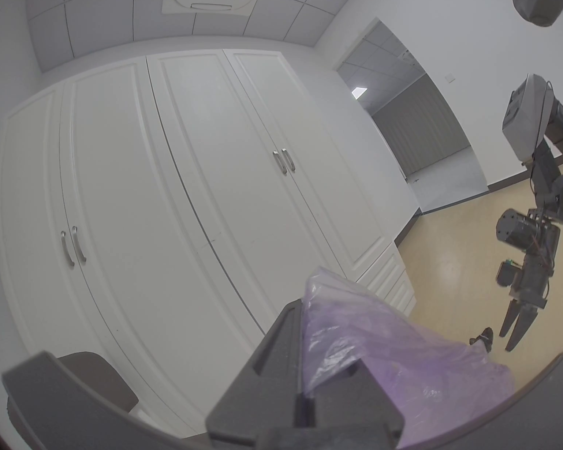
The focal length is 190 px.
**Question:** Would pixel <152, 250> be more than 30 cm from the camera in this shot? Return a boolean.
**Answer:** true

